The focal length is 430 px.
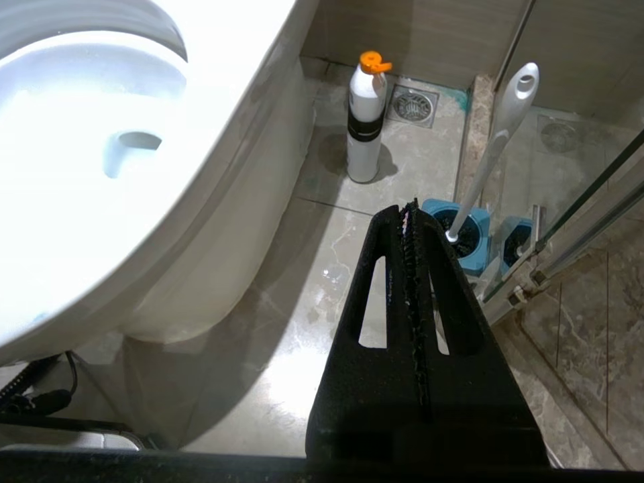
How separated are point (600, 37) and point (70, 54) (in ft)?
2.603

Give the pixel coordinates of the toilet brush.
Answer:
(496, 141)

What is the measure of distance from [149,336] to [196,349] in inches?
2.90

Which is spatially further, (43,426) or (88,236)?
(43,426)

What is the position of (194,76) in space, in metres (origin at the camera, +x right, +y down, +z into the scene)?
(-0.117, -0.152, 0.407)

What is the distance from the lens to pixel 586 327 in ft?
2.150

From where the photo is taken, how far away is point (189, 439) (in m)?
0.643

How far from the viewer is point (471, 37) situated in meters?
0.788

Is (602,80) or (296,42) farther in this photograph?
(602,80)

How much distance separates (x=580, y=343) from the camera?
641 millimetres

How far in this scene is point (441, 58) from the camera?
0.845m

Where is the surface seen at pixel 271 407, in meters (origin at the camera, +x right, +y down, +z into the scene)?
(-0.076, 0.248, 0.655)

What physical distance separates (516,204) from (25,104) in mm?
740

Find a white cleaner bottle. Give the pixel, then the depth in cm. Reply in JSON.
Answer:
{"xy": [364, 125], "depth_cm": 67.1}

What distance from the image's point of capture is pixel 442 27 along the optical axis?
79.0 cm

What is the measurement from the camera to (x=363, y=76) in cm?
61.2

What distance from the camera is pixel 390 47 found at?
860 mm

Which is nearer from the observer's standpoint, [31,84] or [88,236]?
[88,236]

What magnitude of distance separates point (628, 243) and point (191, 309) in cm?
74.1
